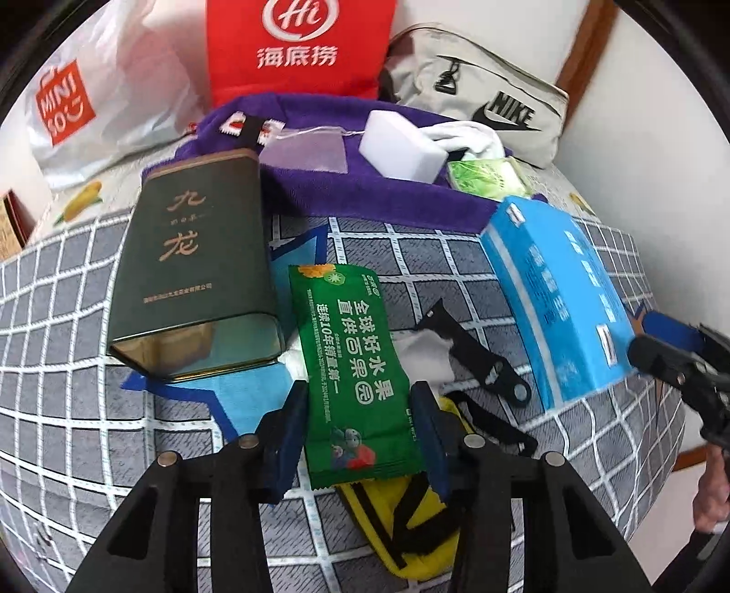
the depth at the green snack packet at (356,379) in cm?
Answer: 12.1
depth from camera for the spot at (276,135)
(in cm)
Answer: 24.5
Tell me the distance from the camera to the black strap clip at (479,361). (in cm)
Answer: 16.9
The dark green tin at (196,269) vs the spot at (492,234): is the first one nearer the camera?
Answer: Yep.
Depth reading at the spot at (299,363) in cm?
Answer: 13.1
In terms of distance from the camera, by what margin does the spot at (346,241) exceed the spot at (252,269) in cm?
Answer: 8.9
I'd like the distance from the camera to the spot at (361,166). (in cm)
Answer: 23.8
